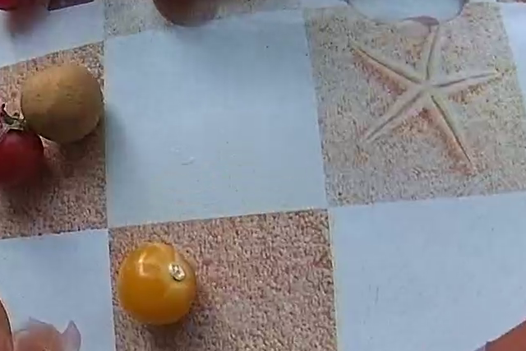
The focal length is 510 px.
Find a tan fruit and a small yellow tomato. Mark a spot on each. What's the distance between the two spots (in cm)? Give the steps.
Tan fruit: pixel (62, 103), depth ≈ 13.6 cm
Small yellow tomato: pixel (157, 278), depth ≈ 13.0 cm
Difference across the image ≈ 5.7 cm
Depth difference = 13.6 - 13.0 = 0.6 cm
Distance = √(difference across the image² + depth difference²) = √(5.7² + 0.6²) = 5.7 cm
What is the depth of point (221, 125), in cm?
14.8
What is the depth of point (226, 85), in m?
0.149
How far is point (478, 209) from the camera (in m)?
0.132
